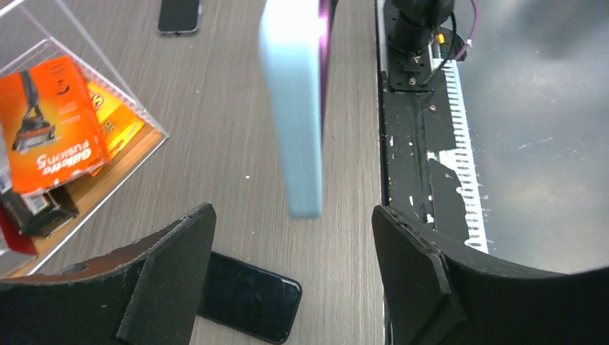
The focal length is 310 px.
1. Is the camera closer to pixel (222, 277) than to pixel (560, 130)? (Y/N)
Y.
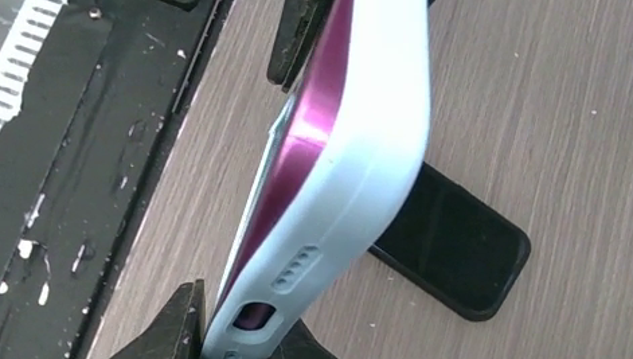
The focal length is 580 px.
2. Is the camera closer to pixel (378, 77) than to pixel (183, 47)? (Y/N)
Y.
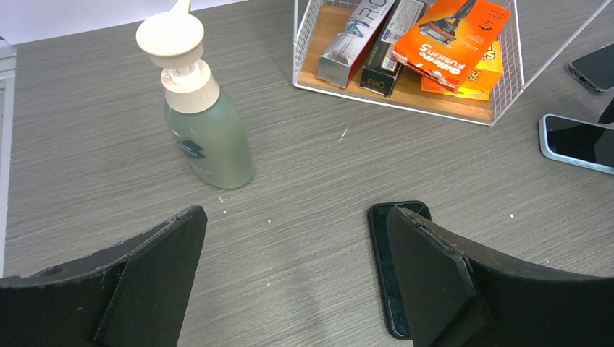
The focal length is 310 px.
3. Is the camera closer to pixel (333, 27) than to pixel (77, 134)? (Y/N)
N.
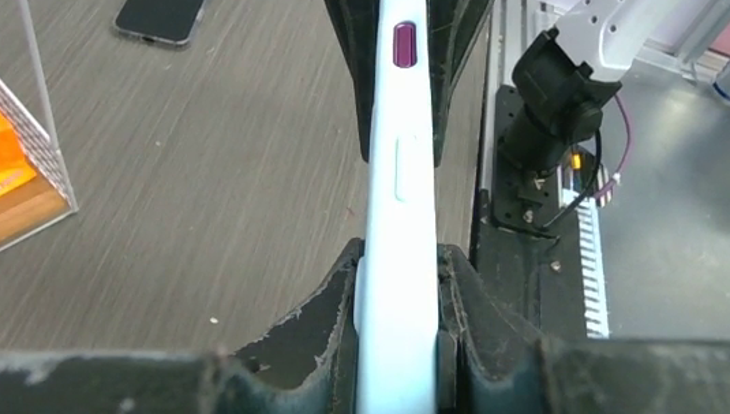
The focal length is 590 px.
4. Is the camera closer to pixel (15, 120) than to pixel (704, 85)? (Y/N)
Y.
